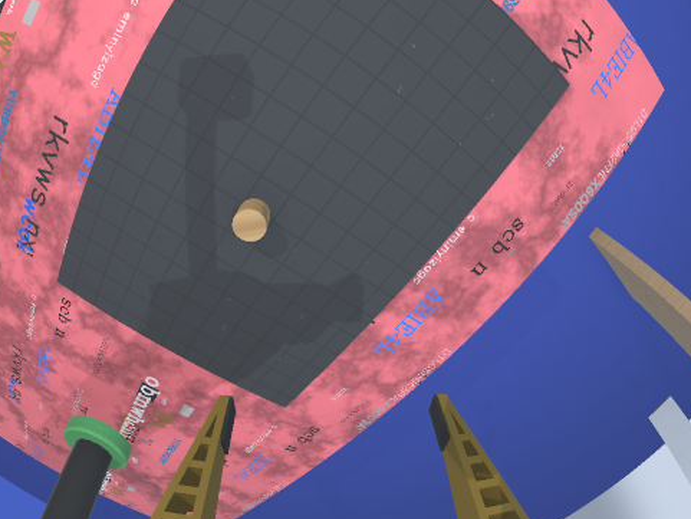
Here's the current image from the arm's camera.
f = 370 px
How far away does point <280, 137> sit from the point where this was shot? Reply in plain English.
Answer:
It's about 21.6 cm away.
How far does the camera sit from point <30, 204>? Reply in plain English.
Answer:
The depth is 21.7 cm.
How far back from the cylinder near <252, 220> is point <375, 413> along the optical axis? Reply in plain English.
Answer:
12.3 cm.
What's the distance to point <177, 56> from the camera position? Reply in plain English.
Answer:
Looks like 18.5 cm.
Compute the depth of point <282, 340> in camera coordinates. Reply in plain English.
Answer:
Roughly 28.8 cm.
